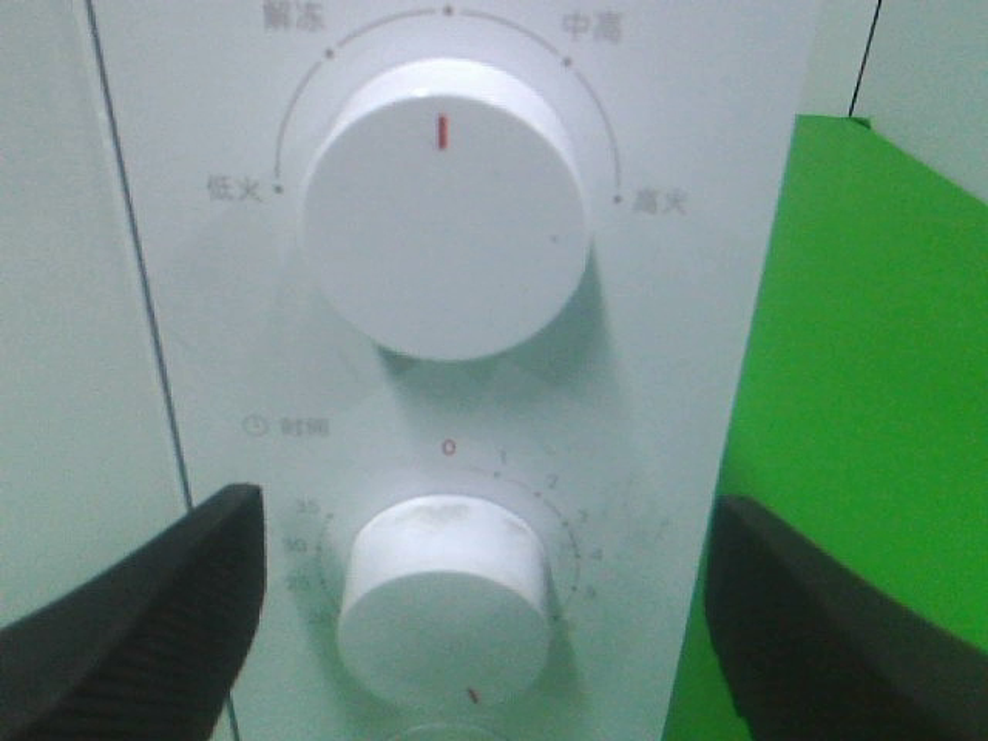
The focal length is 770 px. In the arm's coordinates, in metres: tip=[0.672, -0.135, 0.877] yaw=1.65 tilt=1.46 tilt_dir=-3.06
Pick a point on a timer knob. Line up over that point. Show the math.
Timer knob: at (446, 596)
Going straight down, the gripper lands at: (495, 543)
Gap right in the image ≈ -0.008 m
Gap up in the image ≈ -0.001 m
Image right, in the arm's axes = (cos(yaw), sin(yaw)) = (cos(1.65), sin(1.65)) = (-0.079, 0.997)
Image up, in the arm's axes = (-sin(yaw), cos(yaw)) = (-0.997, -0.079)
Move = gap right × image right + gap up × image up = -0.008 × (-0.079, 0.997) + (-0.001) × (-0.997, -0.079) = (0.002, -0.008) m
Target = tip + move = (0.672, -0.135) + (0.002, -0.008) = (0.674, -0.143) m
Distance to move = √(0.002² + (-0.008)²) = 0.008 m
Lined up to begin with (within 0.02 m)? 0.008 < 0.02, so yes
